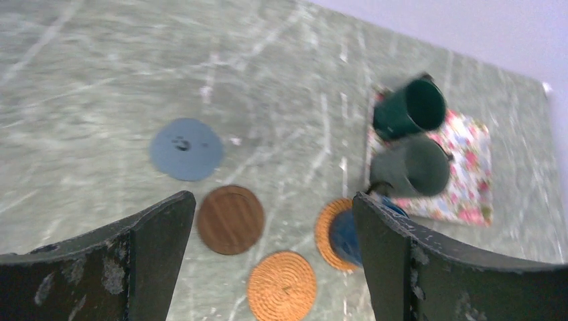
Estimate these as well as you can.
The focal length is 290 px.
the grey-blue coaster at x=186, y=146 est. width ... 0.087 m
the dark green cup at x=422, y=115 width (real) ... 0.070 m
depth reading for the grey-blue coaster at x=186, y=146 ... 0.381 m
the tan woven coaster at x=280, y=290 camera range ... 0.388 m
